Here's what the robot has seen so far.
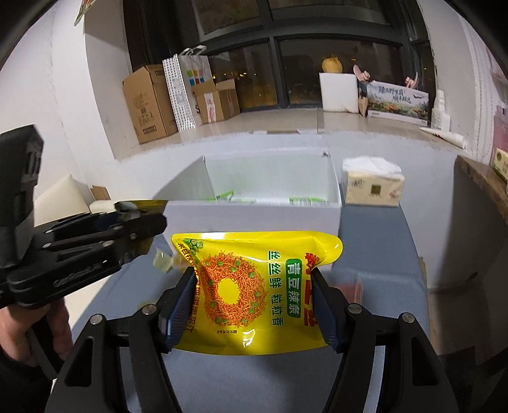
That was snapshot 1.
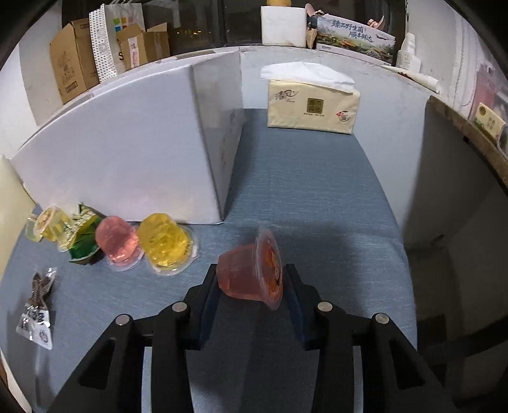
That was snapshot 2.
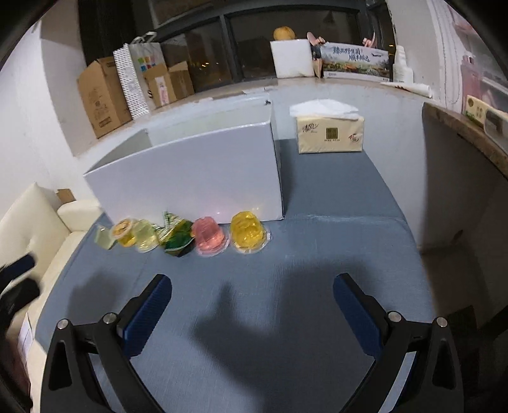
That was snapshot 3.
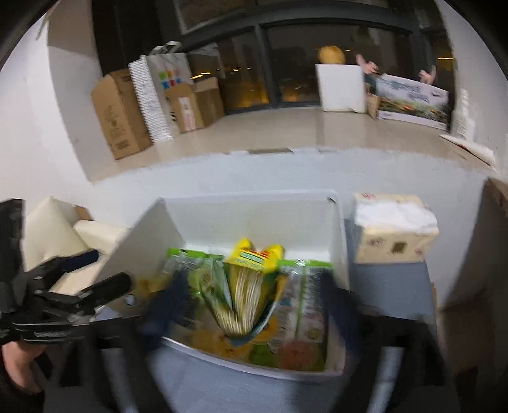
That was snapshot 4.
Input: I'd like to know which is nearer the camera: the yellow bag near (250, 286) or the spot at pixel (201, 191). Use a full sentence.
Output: The yellow bag near (250, 286) and the spot at pixel (201, 191) differ in depth, and the closer of them is the yellow bag near (250, 286).
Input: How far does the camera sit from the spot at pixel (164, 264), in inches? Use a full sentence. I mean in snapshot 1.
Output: The camera depth at the spot at pixel (164, 264) is 12.6 inches.
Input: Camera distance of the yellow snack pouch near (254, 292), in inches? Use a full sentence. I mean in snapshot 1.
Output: From where the picture was taken, the yellow snack pouch near (254, 292) is about 4.1 inches away.
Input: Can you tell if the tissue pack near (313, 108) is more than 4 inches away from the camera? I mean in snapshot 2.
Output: Yes
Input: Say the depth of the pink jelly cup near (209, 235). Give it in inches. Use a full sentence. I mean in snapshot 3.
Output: Along the camera's viewing axis, the pink jelly cup near (209, 235) is 8.4 inches out.
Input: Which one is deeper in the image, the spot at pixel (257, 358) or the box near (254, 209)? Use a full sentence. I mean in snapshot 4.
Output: Of the box near (254, 209) and the spot at pixel (257, 358), the one farther from the camera is the box near (254, 209).
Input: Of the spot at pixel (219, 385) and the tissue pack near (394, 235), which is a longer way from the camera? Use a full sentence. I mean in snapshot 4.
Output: Depth comparison of the spot at pixel (219, 385) and the tissue pack near (394, 235): the farther is the tissue pack near (394, 235).
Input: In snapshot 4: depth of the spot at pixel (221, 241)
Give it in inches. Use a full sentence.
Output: The spot at pixel (221, 241) sits 13.3 inches from the camera.
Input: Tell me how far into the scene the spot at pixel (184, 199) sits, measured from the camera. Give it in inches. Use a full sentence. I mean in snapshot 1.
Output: From where the picture was taken, the spot at pixel (184, 199) is about 15.0 inches away.
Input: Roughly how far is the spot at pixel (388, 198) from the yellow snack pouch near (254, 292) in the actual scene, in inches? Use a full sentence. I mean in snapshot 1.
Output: Measured in 3D, the distance from the spot at pixel (388, 198) to the yellow snack pouch near (254, 292) is 15.3 inches.
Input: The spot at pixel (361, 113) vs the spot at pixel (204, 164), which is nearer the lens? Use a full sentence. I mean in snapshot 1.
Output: In the comparison between the spot at pixel (361, 113) and the spot at pixel (204, 164), the closer to the camera is the spot at pixel (204, 164).
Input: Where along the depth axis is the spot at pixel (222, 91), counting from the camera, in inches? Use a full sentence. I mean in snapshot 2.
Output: Measured from the camera, the spot at pixel (222, 91) is 5.2 inches away.
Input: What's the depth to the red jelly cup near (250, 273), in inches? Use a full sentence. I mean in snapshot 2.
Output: Seen from the camera, the red jelly cup near (250, 273) lies at a depth of 3.9 inches.
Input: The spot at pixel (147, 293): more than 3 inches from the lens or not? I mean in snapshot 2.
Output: Yes
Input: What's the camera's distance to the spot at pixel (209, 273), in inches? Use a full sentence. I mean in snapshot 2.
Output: Along the camera's viewing axis, the spot at pixel (209, 273) is 4.1 inches out.
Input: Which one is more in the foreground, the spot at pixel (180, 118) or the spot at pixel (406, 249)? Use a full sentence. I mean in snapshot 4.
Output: When the spot at pixel (180, 118) and the spot at pixel (406, 249) are compared by distance to the camera, the closer is the spot at pixel (406, 249).
